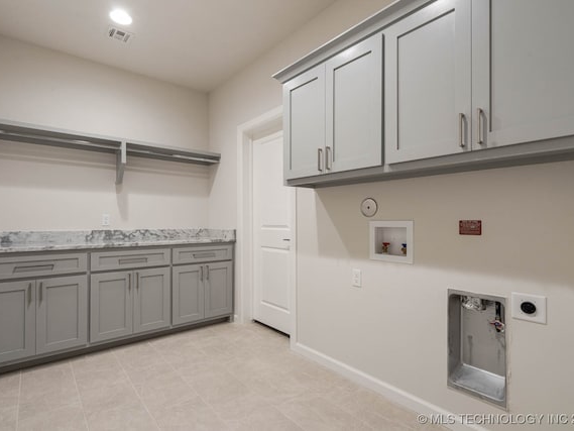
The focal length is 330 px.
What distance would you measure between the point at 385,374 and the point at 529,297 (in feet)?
3.25

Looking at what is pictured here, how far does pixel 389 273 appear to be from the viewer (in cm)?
211

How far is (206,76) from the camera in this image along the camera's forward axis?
369 cm

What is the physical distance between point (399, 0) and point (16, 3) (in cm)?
277

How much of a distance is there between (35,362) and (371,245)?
2.71 metres

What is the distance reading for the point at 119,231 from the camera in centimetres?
339

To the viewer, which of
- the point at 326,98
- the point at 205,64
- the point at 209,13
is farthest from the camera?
the point at 205,64

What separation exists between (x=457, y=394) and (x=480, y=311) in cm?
46

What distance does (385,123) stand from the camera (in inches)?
70.0

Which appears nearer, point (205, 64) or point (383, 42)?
point (383, 42)

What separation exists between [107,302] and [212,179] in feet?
6.04

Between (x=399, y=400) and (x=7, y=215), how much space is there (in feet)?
11.2

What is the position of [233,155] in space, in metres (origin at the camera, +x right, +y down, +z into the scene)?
(-0.60, -0.66, 3.66)

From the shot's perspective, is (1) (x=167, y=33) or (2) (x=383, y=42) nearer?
(2) (x=383, y=42)

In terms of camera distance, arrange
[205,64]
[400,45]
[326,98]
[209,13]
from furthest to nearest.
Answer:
[205,64] → [209,13] → [326,98] → [400,45]

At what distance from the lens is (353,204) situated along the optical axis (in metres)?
2.33

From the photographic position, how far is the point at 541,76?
1271 millimetres

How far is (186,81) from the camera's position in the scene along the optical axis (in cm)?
380

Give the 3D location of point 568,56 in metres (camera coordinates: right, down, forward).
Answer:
(1.01, -0.57, 1.21)

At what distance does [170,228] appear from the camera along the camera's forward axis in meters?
3.79

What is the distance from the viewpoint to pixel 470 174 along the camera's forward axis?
1738 mm

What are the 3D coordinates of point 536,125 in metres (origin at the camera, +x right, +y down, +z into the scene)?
(0.94, -0.34, 1.27)

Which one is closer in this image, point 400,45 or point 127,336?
point 400,45
